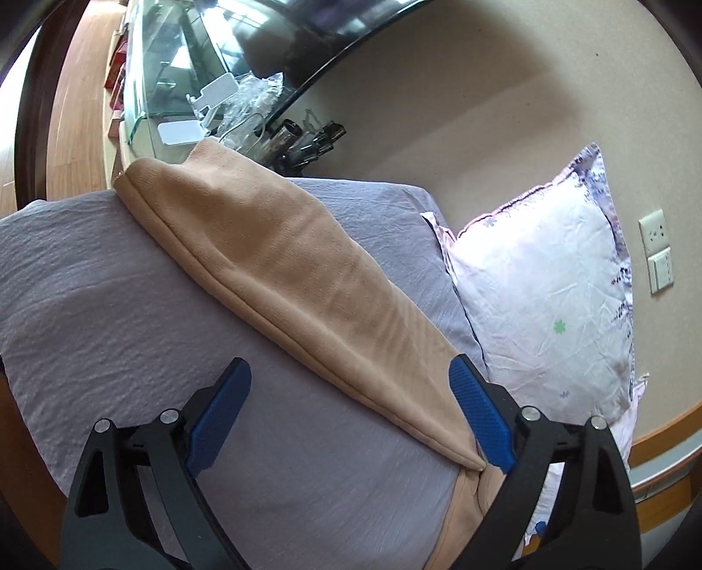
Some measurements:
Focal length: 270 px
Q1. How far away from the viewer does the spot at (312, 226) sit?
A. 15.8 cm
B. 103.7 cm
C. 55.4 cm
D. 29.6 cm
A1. A. 15.8 cm

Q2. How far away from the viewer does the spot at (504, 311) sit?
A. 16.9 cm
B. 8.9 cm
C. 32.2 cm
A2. C. 32.2 cm

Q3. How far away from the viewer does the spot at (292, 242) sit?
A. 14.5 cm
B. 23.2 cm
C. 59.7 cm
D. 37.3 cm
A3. A. 14.5 cm

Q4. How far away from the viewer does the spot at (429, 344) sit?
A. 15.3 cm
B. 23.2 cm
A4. B. 23.2 cm

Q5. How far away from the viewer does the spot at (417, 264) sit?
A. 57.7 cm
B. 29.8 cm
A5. B. 29.8 cm

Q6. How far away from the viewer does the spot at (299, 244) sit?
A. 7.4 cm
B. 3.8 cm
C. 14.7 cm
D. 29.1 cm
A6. C. 14.7 cm

